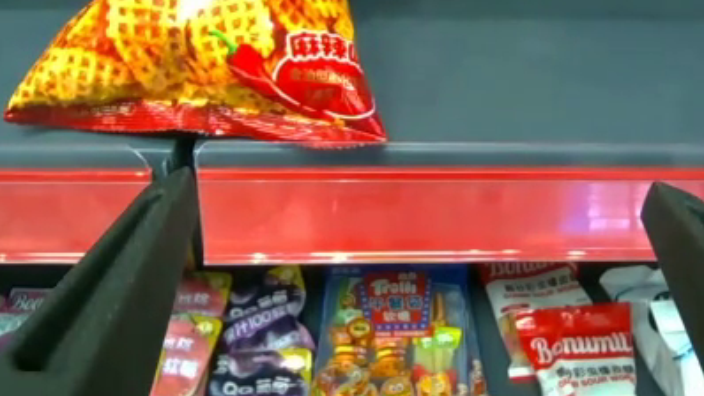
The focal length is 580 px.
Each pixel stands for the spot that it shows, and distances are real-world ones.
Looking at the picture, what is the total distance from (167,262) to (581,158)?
0.187m

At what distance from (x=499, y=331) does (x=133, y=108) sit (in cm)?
47.3

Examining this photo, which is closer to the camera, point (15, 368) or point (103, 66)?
point (15, 368)

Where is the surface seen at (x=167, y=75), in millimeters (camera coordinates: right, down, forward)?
(-70, -47, 229)

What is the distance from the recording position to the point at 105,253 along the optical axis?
9.9 centimetres

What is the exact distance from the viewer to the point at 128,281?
92mm

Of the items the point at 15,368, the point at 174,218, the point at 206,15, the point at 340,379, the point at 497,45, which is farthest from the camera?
the point at 340,379

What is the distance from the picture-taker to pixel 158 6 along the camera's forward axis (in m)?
0.217

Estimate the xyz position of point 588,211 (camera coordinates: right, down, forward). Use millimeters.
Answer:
(99, 6, 241)

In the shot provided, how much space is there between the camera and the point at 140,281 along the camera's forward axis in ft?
0.311

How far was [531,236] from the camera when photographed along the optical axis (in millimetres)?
244

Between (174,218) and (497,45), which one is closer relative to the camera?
(174,218)

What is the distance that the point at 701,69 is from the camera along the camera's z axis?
298 millimetres

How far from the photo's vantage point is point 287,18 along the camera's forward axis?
22.3cm

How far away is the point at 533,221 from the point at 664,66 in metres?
0.132

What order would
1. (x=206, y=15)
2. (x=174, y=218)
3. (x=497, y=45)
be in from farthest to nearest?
(x=497, y=45) → (x=206, y=15) → (x=174, y=218)

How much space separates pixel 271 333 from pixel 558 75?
0.416 m

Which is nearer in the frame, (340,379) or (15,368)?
(15,368)

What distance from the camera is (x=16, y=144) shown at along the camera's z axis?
9.80 inches

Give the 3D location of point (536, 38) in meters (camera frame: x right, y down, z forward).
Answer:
(0.102, -0.088, 0.322)

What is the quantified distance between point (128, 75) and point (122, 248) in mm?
148

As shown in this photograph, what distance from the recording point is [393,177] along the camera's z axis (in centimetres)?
23.7

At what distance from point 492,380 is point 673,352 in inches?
6.89
